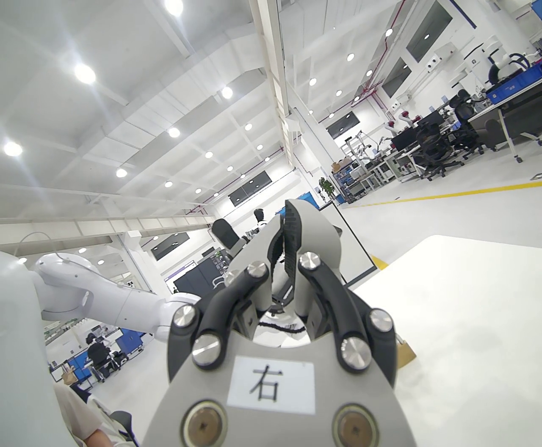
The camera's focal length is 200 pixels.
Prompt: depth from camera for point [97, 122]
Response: 2.83 m.

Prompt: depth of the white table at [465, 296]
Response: 0.36 m.

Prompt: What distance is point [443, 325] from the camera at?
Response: 0.34 m.

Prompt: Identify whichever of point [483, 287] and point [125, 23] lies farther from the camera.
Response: Point [125, 23].

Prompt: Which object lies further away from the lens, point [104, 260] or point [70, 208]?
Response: Point [104, 260].

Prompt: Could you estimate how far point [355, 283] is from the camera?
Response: 2.28 m.

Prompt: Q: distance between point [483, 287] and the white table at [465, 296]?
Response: 0.03 m.

